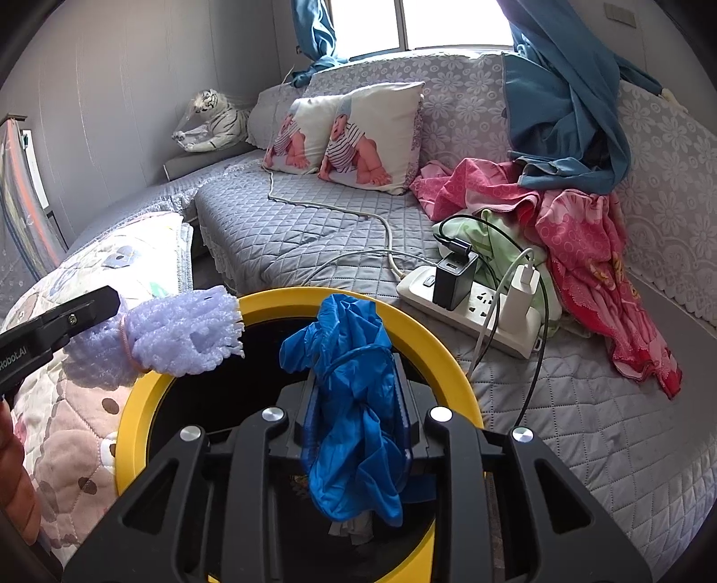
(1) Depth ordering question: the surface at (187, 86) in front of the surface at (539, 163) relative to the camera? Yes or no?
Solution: No
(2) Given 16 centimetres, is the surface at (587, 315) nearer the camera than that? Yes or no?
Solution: No
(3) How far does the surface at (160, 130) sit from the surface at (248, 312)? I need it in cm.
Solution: 228.7 centimetres
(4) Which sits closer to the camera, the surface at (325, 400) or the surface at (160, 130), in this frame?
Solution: The surface at (325, 400)
